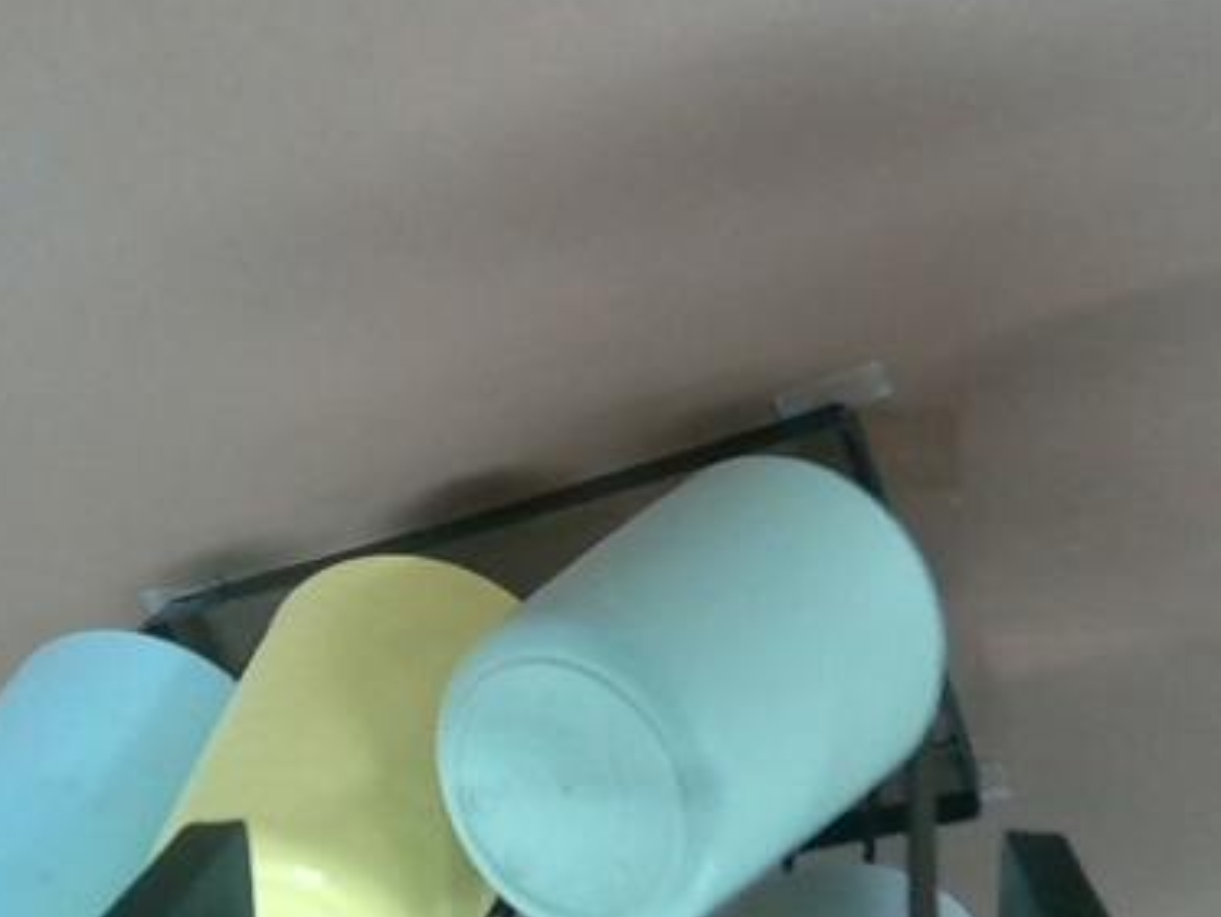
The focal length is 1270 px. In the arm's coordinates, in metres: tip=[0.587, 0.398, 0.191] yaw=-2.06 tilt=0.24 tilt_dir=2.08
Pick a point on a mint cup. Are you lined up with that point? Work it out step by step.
Mint cup: at (698, 695)
Where the gripper would land: (681, 705)
Error right in the image ≈ 0.002 m
Error up in the image ≈ -0.001 m
Image right, in the arm's axes = (cos(yaw), sin(yaw)) = (cos(-2.06), sin(-2.06)) = (-0.470, -0.883)
Image up, in the arm's axes = (-sin(yaw), cos(yaw)) = (0.883, -0.470)
Move = error right × image right + error up × image up = 0.002 × (-0.470, -0.883) + (-0.001) × (0.883, -0.470) = (-0.002, -0.001) m
New position = tip + move = (0.587, 0.398) + (-0.002, -0.001) = (0.585, 0.397) m
Length of the move = √((-0.002)² + (-0.001)²) = 0.002 m
Lined up (within 0.02 m)? 0.002 < 0.02, so yes
